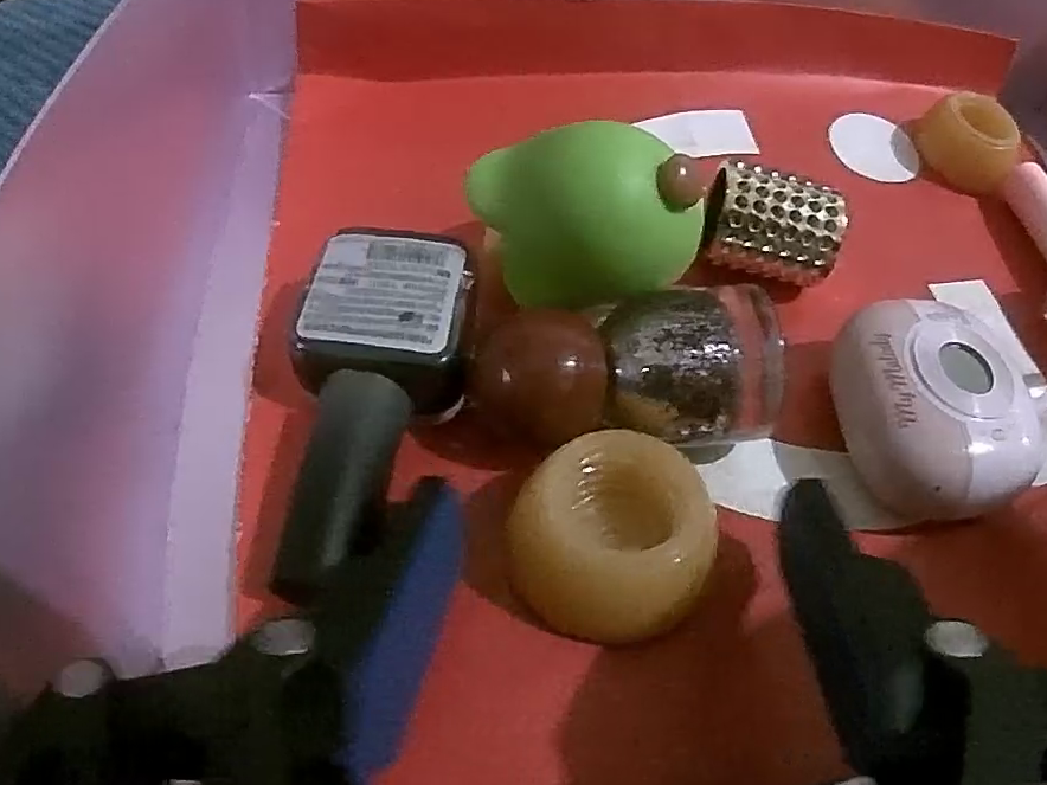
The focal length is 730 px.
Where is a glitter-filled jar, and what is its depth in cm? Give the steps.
Position in the image: (694, 366)
Edges: (611, 374), (783, 359)
Span in the image = √((783 − 611)² + (374 − 359)²) = 173 px
Physical span ≈ 3.2 cm
Distance from the camera = focal length × physical span ÷ span in the image = 730 × 3.2 ÷ 173 = 13.5 cm
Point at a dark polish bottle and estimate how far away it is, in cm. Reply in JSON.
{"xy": [386, 313], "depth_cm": 13.1}
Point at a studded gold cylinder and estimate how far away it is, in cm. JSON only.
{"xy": [771, 230], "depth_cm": 16.4}
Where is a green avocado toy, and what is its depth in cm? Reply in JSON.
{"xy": [582, 230], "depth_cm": 13.1}
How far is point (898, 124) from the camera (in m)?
0.232
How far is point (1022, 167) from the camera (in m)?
0.205
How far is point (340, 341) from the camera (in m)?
0.125
